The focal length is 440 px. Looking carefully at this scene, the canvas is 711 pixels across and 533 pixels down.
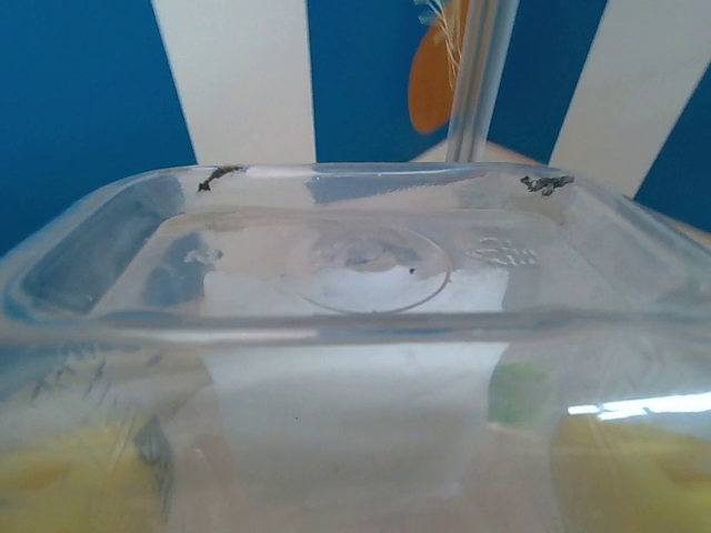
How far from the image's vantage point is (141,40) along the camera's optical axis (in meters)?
0.28

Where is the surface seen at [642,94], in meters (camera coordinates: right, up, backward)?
(0.308, 0.184, -0.464)

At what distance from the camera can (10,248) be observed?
280 mm

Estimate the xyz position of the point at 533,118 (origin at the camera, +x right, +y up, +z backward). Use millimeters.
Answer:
(230, 191, -561)

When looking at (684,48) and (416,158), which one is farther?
(416,158)

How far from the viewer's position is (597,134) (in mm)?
516

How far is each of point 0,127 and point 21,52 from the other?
0.04 meters

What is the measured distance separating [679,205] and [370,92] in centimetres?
37.1

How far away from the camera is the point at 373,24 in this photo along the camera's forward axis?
0.41m

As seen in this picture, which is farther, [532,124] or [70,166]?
[532,124]

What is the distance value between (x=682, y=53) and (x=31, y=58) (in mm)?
542

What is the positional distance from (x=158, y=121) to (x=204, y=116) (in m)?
0.04

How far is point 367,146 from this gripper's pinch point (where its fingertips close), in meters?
0.44

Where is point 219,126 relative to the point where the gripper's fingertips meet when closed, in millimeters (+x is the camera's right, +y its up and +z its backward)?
(-111, 147, -254)

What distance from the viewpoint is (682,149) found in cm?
46.2

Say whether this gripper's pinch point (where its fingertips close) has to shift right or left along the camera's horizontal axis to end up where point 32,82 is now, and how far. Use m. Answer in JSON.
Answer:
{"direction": "left", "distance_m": 0.185}

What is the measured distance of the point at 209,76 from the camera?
31.9 centimetres

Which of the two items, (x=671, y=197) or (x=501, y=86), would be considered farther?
(x=501, y=86)

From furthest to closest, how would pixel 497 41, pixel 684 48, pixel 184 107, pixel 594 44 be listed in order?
pixel 497 41, pixel 594 44, pixel 684 48, pixel 184 107

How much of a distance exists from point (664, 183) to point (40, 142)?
58.7cm

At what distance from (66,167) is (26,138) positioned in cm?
2.8

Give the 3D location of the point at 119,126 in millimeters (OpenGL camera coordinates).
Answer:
(-159, 94, -292)

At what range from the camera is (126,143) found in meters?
0.30

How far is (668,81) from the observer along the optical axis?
0.44m

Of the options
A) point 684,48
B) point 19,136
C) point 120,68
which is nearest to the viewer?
point 19,136

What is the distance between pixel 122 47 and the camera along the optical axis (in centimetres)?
26.9
